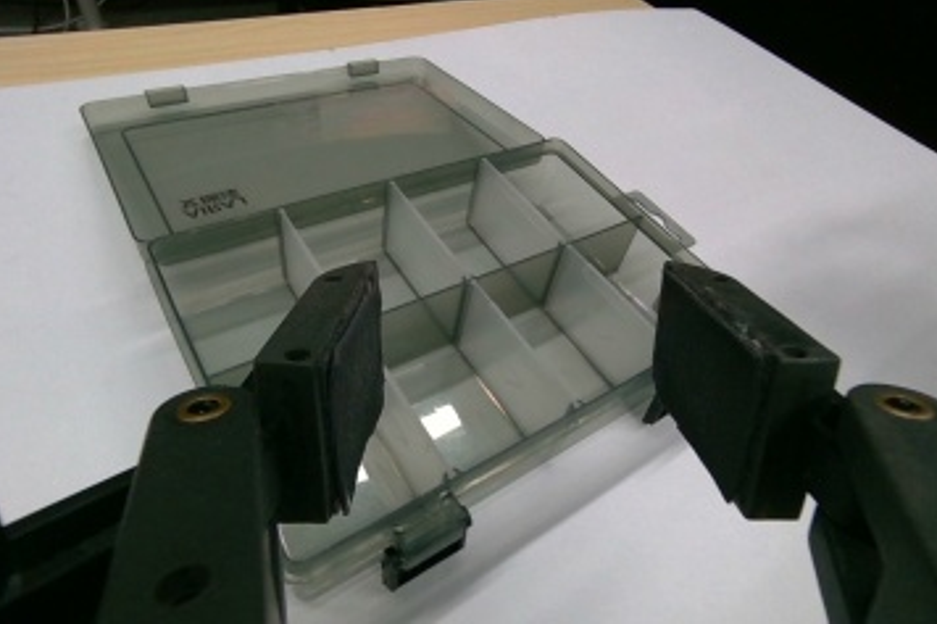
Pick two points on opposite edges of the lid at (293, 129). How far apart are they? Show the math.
Real span: about 20.8 cm
Opposite edges: (110, 173), (466, 89)
Span in the image = sqrt((466 - 110)^2 + (173 - 89)^2) = 366 px
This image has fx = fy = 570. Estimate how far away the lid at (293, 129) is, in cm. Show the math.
Distance from the camera = focal length * real span / span in the image = 570 * 20.8 / 366 = 32.4 cm
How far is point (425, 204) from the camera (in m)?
0.273
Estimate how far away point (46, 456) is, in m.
0.186
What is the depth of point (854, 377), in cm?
27.7
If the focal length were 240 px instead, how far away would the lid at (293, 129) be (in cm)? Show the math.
Distance from the camera = focal length * real span / span in the image = 240 * 20.8 / 366 = 13.6 cm
